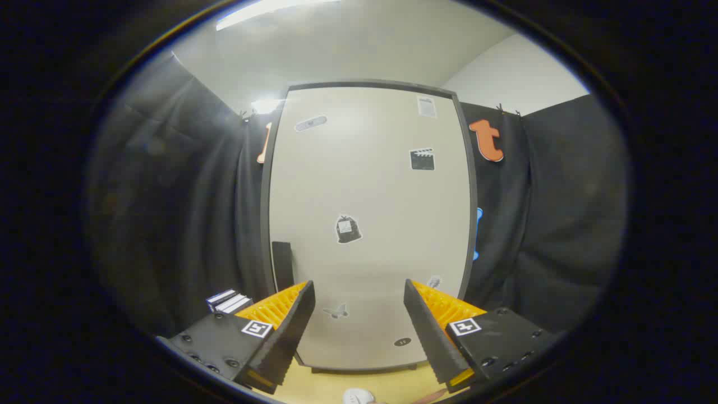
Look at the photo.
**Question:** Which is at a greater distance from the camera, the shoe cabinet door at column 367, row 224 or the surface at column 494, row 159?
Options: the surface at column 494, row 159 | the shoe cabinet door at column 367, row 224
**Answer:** the surface at column 494, row 159

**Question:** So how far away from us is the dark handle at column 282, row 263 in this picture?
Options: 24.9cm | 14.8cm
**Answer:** 24.9cm

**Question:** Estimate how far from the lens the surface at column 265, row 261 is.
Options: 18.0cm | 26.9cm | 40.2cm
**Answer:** 26.9cm

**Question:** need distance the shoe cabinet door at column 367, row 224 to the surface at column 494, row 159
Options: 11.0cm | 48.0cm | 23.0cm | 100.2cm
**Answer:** 100.2cm

